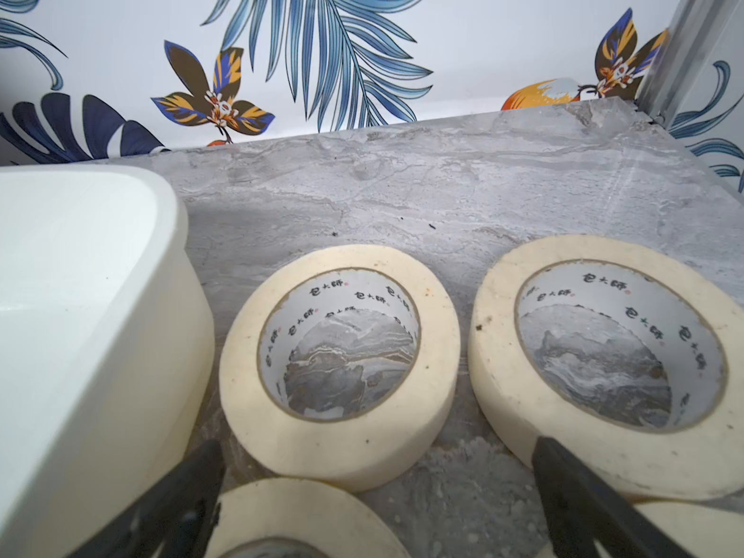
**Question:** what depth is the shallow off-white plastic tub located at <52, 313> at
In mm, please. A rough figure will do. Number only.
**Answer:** 231

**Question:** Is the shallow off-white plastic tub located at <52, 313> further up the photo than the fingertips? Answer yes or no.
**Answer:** Yes.

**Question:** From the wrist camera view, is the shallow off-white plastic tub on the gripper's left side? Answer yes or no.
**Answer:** Yes.

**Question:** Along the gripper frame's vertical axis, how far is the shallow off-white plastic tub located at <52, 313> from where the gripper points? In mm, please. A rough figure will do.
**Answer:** 38 down

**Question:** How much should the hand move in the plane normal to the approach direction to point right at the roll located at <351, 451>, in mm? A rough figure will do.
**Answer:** 13 to the left; 21 down

